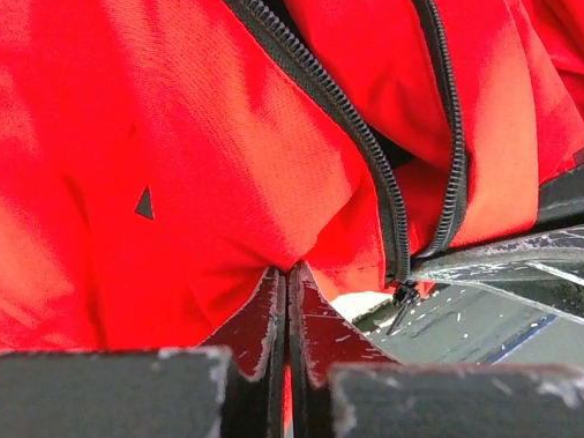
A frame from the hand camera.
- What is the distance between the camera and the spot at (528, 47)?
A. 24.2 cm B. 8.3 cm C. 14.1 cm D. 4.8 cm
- A.
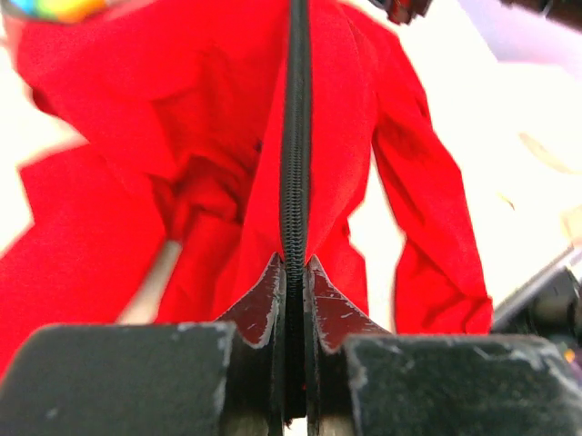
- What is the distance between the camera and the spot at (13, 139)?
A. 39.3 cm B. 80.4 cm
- A.
